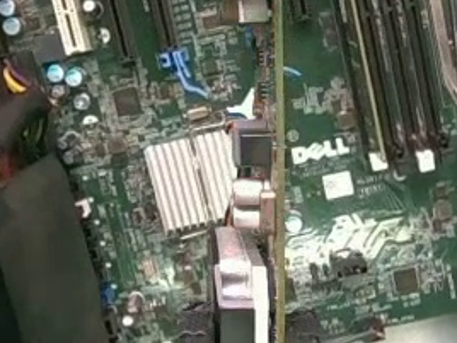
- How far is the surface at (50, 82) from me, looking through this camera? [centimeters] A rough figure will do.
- about 30cm
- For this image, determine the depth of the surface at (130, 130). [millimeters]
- about 314mm
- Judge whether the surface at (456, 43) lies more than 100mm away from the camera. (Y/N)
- Y
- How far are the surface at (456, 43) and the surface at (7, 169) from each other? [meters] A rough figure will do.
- about 0.19m
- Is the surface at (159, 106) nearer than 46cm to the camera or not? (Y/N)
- Y
